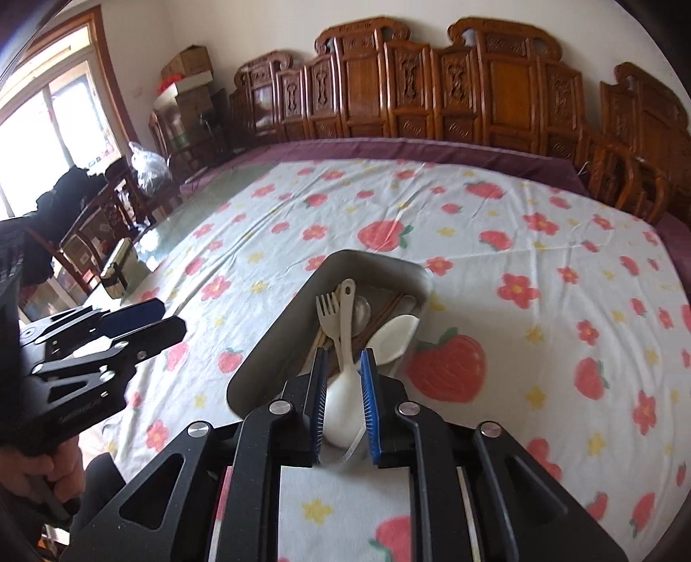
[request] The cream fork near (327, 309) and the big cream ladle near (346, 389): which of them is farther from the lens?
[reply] the cream fork
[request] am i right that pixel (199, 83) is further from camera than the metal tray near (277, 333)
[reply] yes
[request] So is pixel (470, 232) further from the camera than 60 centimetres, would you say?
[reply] no
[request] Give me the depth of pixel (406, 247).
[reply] 37 centimetres
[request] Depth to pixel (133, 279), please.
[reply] 49 centimetres
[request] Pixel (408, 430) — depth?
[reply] 7 centimetres
